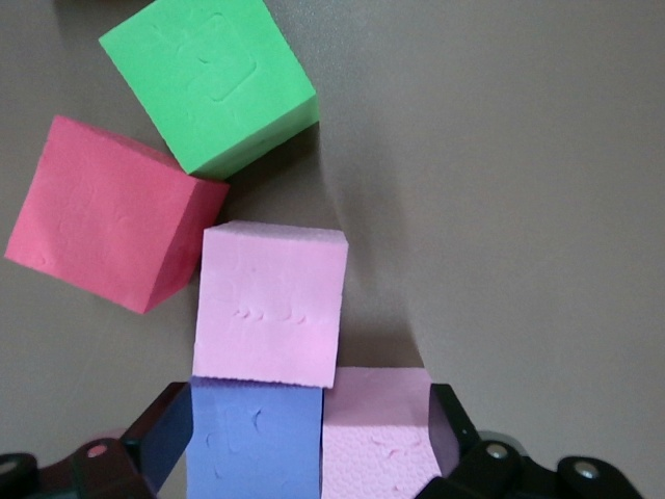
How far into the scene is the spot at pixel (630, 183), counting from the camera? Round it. Approximately 0.23 m
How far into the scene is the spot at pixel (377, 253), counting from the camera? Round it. Approximately 0.23 m
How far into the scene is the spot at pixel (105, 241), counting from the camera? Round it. Approximately 0.16 m
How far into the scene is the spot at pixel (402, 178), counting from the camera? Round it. Approximately 0.22 m
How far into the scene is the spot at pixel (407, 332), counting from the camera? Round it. Approximately 0.23 m
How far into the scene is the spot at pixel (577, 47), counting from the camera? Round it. Approximately 0.22 m
